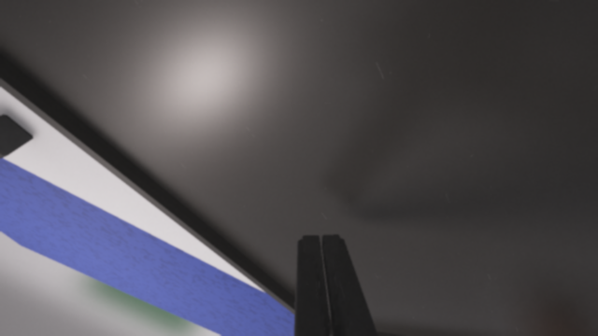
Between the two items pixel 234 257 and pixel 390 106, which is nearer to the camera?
pixel 390 106

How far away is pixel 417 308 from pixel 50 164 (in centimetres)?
25.9

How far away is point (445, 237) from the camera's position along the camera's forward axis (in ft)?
0.352

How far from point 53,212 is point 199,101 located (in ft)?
0.968

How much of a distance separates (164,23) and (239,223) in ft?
0.346

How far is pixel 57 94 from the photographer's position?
126 mm

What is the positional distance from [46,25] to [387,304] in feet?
0.675

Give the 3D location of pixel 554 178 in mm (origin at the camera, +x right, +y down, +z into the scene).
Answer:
(69, 3, 75)

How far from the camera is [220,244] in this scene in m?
0.177

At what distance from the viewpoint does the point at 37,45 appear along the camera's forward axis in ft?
0.352

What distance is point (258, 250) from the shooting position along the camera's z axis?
175 mm

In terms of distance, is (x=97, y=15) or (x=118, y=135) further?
(x=118, y=135)

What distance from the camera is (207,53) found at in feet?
0.275

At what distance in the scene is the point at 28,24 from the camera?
0.330 ft

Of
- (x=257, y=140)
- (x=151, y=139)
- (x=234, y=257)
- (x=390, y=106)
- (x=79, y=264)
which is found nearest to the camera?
(x=390, y=106)

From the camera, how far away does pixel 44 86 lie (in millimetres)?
125

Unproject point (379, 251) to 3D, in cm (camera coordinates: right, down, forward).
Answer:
(3.7, 3.9, 13.0)
